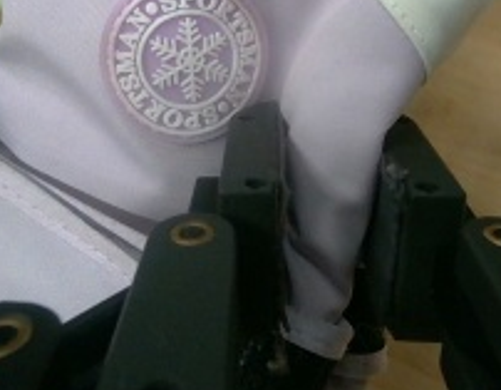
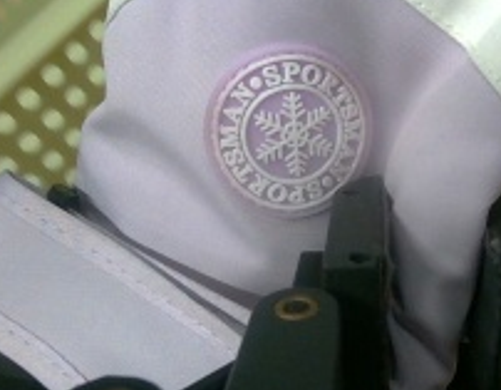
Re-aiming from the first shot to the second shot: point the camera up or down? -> up
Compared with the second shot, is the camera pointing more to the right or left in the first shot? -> right
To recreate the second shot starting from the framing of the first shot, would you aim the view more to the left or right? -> left
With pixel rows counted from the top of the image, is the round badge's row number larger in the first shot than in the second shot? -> no
